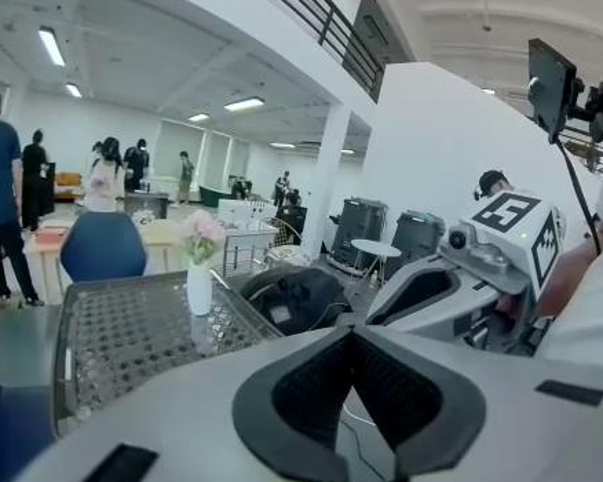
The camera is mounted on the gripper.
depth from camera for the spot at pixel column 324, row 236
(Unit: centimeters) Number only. 354.9
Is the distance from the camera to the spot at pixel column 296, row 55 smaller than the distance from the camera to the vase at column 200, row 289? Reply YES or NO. NO
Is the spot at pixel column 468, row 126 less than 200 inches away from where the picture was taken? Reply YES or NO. YES
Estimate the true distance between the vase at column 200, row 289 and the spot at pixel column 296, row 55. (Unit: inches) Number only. 95.4
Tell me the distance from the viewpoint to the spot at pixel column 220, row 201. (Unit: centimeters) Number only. 531.5
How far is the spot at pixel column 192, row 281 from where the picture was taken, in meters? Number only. 0.640
